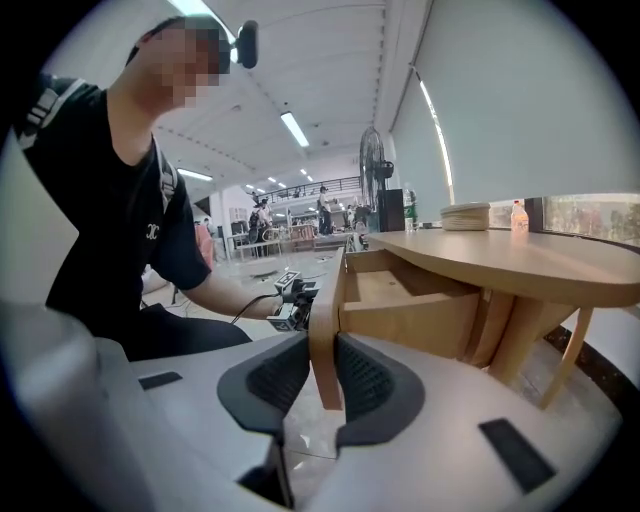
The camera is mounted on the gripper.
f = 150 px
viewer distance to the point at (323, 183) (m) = 5.02
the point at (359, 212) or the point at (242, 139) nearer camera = point at (242, 139)
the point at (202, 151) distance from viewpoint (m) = 2.95
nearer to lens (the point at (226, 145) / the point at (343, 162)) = point at (226, 145)
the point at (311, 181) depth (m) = 5.14
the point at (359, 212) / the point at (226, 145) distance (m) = 4.19
